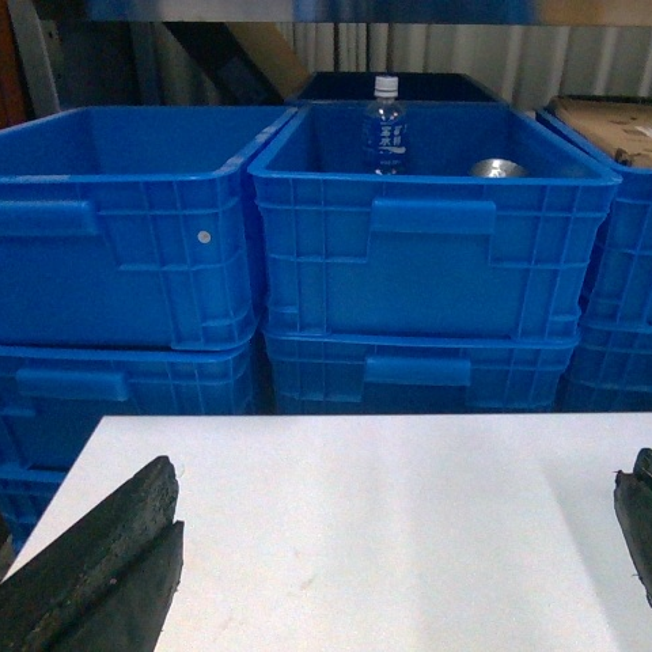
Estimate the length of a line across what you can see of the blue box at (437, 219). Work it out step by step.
True size ≈ 29.1 cm
Opposite edges: (264, 216), (599, 223)
Size in pixels = sqrt((599 - 264)^2 + (223 - 216)^2) = 335 px
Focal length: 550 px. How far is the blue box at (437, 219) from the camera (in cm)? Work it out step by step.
Depth = focal length * true size / size in pixels = 550 * 29.1 / 335 = 47.8 cm
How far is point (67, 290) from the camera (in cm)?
47.7
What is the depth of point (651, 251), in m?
0.520
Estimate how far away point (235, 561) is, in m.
0.380
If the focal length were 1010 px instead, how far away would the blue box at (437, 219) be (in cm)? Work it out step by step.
Depth = focal length * true size / size in pixels = 1010 * 29.1 / 335 = 87.7 cm
